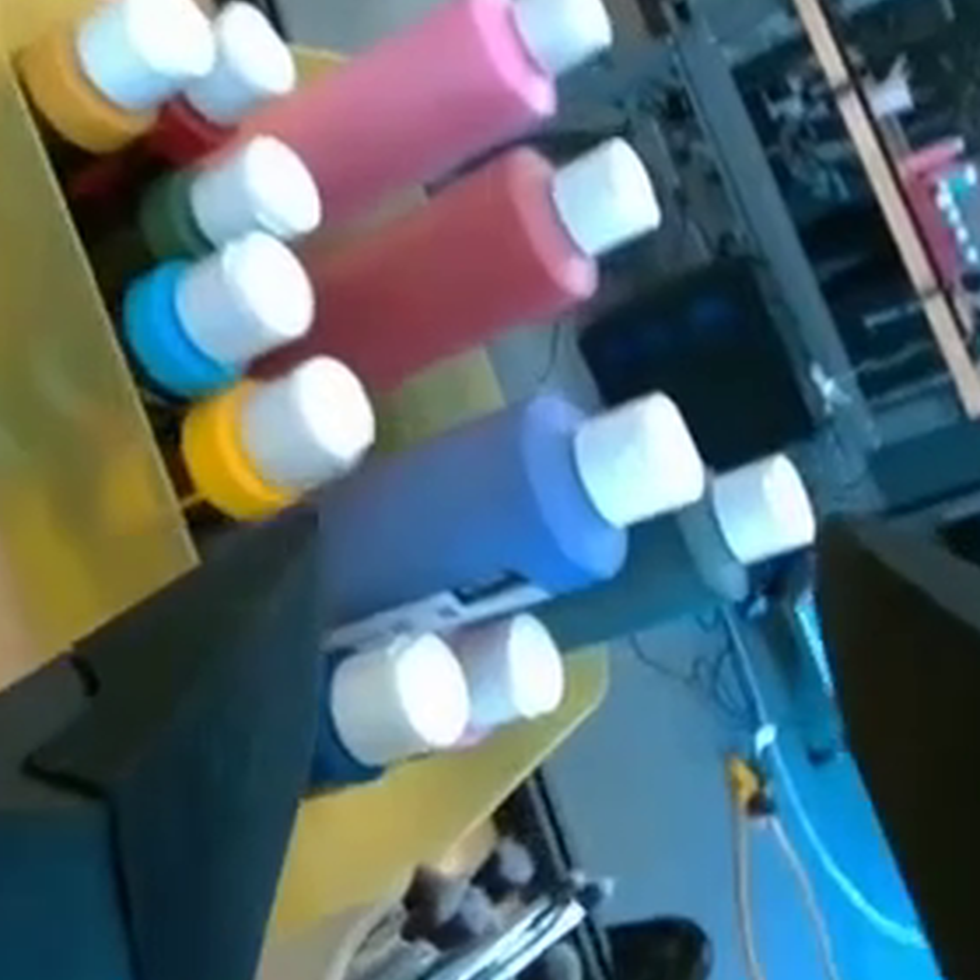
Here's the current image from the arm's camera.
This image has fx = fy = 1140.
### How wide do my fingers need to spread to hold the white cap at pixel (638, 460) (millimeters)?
29 mm

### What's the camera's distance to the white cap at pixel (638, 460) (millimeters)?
274 mm

